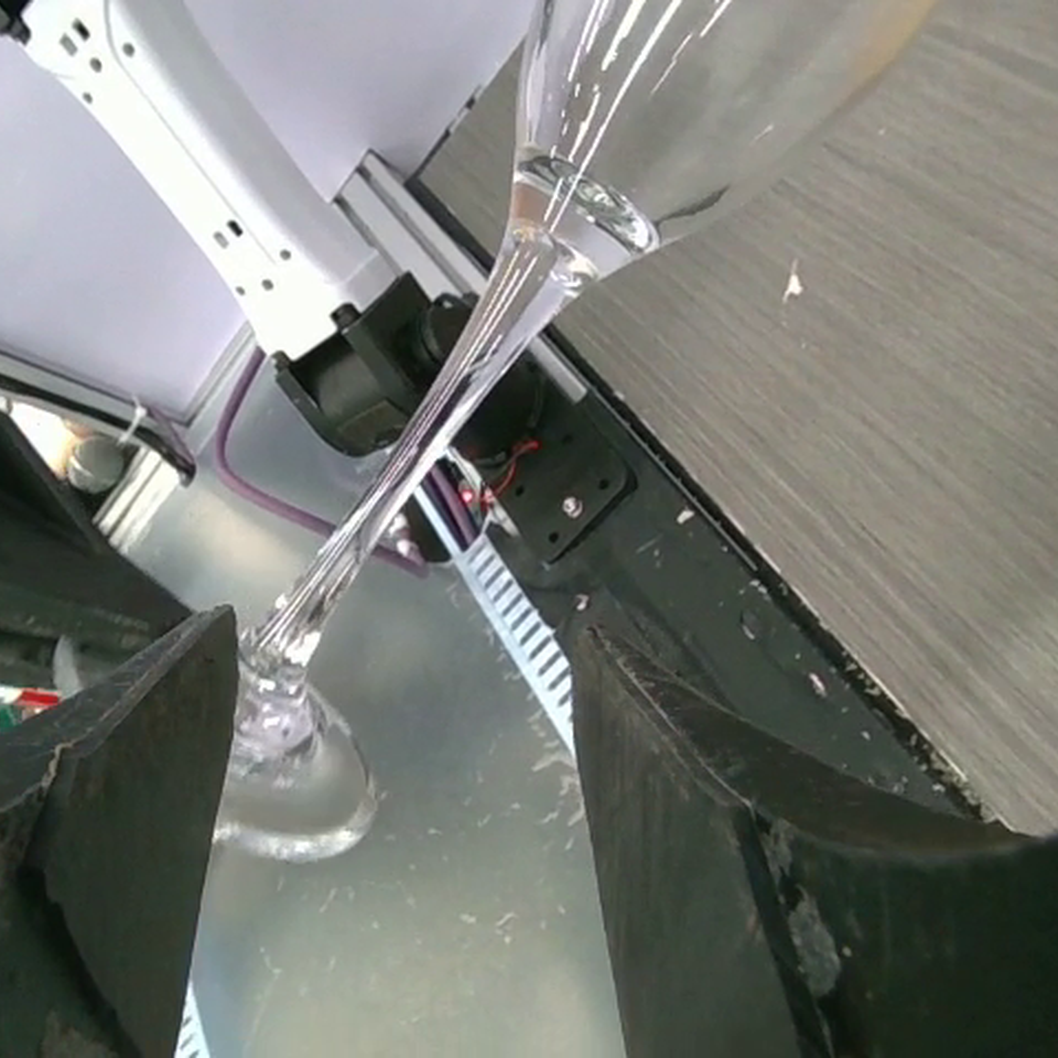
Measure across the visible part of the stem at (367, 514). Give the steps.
Physical size: about 9.0 cm
Edges: (258, 671), (557, 243)
Apparent size = sqrt((557 - 258)^2 + (671 - 243)^2) = 522 px
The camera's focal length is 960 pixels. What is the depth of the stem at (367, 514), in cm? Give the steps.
Distance from the camera = focal length * physical size / apparent size = 960 * 9.0 / 522 = 16.6 cm
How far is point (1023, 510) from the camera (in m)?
0.374
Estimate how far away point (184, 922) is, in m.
0.118
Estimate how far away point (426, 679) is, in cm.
56.9
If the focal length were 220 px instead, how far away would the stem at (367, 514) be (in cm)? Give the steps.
Distance from the camera = focal length * physical size / apparent size = 220 * 9.0 / 522 = 3.8 cm
